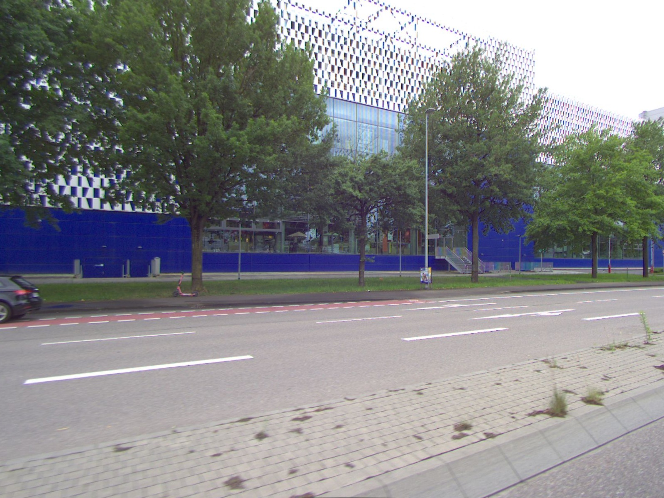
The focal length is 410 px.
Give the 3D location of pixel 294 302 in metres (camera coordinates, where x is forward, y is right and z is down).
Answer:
(17.08, -1.53, 2.14)

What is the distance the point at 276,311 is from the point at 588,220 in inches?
1262

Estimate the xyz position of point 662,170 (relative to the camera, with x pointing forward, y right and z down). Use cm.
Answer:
(3824, 3201, -727)

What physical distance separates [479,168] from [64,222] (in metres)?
30.0

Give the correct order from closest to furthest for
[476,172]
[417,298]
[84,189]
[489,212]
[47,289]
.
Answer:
[47,289] → [417,298] → [476,172] → [84,189] → [489,212]

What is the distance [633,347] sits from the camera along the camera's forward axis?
19.0 ft

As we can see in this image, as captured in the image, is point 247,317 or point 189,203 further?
point 189,203

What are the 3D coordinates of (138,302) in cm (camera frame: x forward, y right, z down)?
(1685, -779, 210)

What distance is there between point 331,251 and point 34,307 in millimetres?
29836

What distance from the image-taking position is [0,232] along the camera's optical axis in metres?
29.3

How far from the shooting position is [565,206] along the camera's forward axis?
36862 millimetres

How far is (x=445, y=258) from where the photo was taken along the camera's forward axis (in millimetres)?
47749

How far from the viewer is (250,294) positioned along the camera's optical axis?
19469 mm

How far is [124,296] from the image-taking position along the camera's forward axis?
19.0 meters

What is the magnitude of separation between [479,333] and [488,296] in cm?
1066

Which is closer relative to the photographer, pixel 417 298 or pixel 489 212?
pixel 417 298

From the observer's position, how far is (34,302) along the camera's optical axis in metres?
12.5

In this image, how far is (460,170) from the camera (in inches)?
1071

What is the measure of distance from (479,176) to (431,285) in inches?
295

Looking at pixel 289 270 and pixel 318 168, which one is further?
pixel 289 270

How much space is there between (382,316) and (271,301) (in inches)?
305

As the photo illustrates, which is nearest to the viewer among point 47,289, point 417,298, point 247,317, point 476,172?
point 247,317

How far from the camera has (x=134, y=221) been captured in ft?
108
